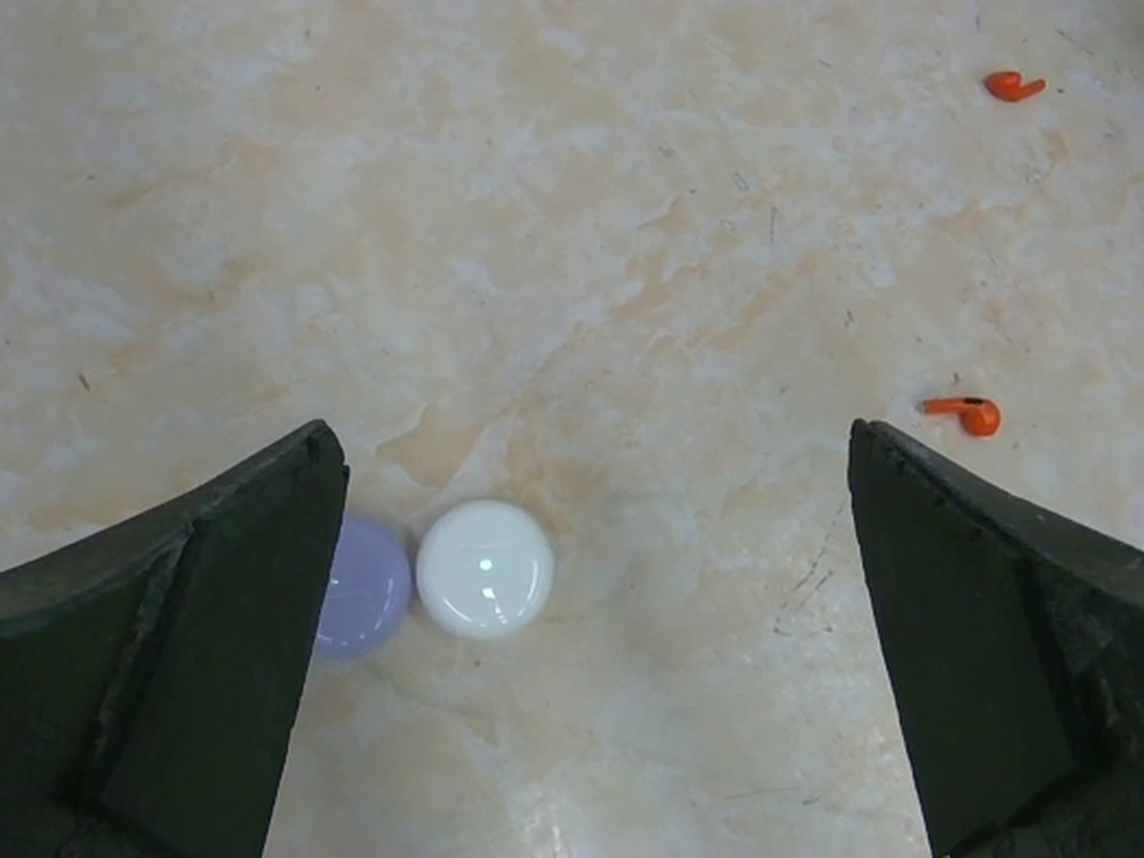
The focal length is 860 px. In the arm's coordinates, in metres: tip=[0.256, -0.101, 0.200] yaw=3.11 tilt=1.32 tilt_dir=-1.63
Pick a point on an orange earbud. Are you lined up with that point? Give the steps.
Orange earbud: pixel (979, 415)
Going straight down, the gripper lands at: (552, 598)
Gap right in the image ≈ 0.179 m
Gap up in the image ≈ 0.079 m
Image right, in the arm's axes = (cos(yaw), sin(yaw)) = (cos(3.11), sin(3.11)) = (-1.000, 0.032)
Image up, in the arm's axes = (-sin(yaw), cos(yaw)) = (-0.032, -1.000)
Move = gap right × image right + gap up × image up = 0.179 × (-1.000, 0.032) + 0.079 × (-0.032, -1.000) = (-0.182, -0.073) m
Target = tip + move = (0.256, -0.101) + (-0.182, -0.073) = (0.074, -0.174) m
Distance to move = √((-0.182)² + (-0.073)²) = 0.196 m
Lined up (within 0.02 m)? 0.196 ≥ 0.02, so no
